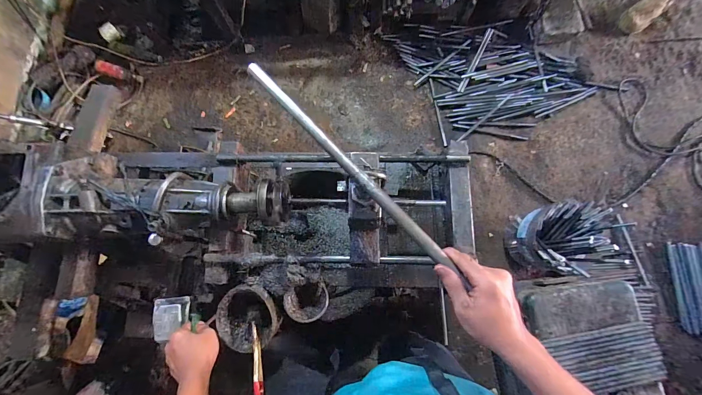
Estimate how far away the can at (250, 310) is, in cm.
64.0
